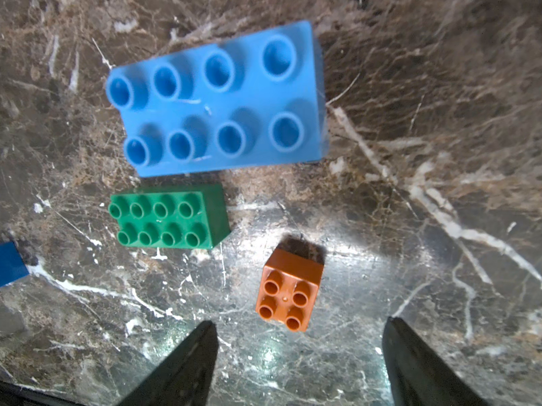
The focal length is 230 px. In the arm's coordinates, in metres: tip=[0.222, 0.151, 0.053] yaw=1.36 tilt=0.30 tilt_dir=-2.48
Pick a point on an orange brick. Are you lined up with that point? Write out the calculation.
Orange brick: at (289, 293)
Going straight down, the gripper lands at: (314, 289)
Error right in the picture: about -0.014 m
Error up in the picture: about -0.004 m
Picture right, in the arm's axes = (cos(yaw), sin(yaw)) = (cos(1.36), sin(1.36)) = (0.209, 0.978)
Picture up, in the arm's axes = (-sin(yaw), cos(yaw)) = (-0.978, 0.209)
Move = error right * picture right + error up * picture up = -0.014 * (0.209, 0.978) + (-0.004) * (-0.978, 0.209) = (0.001, -0.015) m
Goal = tip + move = (0.222, 0.151) + (0.001, -0.015) = (0.223, 0.136) m
Length of the move = sqrt(0.001^2 + (-0.015)^2) = 0.015 m
Lined up (within 0.02 m)? 0.015 < 0.02, so yes
